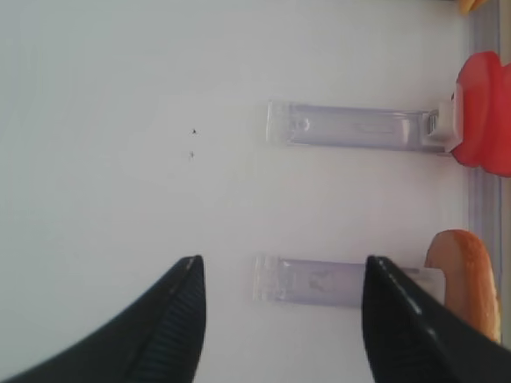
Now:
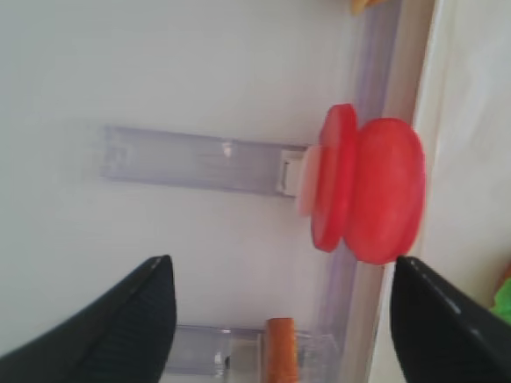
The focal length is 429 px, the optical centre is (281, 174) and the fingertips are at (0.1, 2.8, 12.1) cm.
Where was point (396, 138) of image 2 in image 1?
out of view
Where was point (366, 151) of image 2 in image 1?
[510, 84]
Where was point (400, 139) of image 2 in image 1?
out of view
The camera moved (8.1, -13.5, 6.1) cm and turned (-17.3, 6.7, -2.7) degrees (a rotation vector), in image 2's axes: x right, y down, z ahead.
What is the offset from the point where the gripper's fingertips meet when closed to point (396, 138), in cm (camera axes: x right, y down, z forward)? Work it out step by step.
Match in image 1: out of view, so can't triangulate
Estimated depth ≈ 21.4 cm
Right of the camera = (x - centre x) * depth / focal length = (396 - 281) * 21.4 / 429 = 5.7 cm
Down from the camera = (y - centre y) * depth / focal length = (138 - 174) * 21.4 / 429 = -1.8 cm
Offset = (right, down, depth) - fingertips = (5.7, -1.8, 21.4) - (0.1, 2.8, 12.1) = (5.6, -4.6, 9.3) cm
Would closing now pinch that exact spot? no
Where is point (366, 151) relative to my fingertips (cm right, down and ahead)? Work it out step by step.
Match in image 1: (510, 84)
Lens distortion: small
Corrected for the turn = (510, 84) rotated by (17.3, -6.7, 2.7) degrees = (477, -44)
Parallax in y = -44 - 151 = -195 px
Pixels from centre = -44 - 174 = -218 px
Depth = (focal length * move down - pixels from centre * move ahead) / parallax = (429 * (-13.5) - (-218) * 6.1) / (-195) = (-5791.5 - (-1329.8)) / (-195) = -4461.7 / (-195) = 22.9 cm
Right of the camera = (x - centre x) * depth / focal length = (366 - 281) * 22.9 / 429 = 4.5 cm
Down from the camera = (y - centre y) * depth / focal length = (151 - 174) * 22.9 / 429 = -1.2 cm
Offset = (right, down, depth) - fingertips = (4.5, -1.2, 22.9) - (0.1, 2.8, 12.1) = (4.4, -4.0, 10.8) cm
Would closing now pinch that exact spot? no
